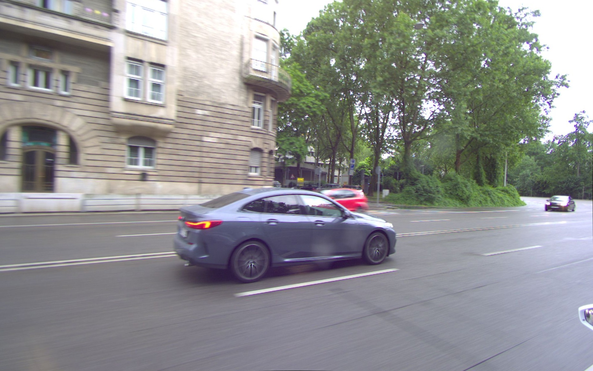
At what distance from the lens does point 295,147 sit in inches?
1062

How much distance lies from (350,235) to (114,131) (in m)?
15.3

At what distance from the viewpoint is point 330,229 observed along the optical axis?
5.49 m

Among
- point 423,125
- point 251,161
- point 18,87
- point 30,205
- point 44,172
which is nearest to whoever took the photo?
point 30,205

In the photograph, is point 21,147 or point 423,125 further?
point 423,125

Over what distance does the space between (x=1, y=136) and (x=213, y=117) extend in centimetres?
1032

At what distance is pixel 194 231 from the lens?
4241mm

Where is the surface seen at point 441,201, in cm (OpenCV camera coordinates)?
(1424, 130, 3032)

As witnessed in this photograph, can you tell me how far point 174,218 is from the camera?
4.21m

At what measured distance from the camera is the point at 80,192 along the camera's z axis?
43.5ft

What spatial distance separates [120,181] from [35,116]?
4.53m

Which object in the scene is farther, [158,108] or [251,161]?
[251,161]

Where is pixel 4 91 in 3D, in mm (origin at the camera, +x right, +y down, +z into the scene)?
(-13342, -4171, 13800)

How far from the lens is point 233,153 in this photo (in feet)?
63.5

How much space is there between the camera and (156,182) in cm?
1720

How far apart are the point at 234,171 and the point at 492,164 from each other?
4508 cm

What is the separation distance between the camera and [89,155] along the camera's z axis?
50.7 feet

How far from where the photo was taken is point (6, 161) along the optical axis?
547 inches

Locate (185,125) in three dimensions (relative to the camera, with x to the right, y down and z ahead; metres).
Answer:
(-6.64, -3.48, 17.88)

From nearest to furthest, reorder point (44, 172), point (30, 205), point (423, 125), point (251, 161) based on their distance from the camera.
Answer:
point (30, 205)
point (44, 172)
point (251, 161)
point (423, 125)

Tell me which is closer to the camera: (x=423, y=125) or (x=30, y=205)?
(x=30, y=205)

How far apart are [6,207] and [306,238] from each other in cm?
1351

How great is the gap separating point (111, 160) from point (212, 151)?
17.6 feet
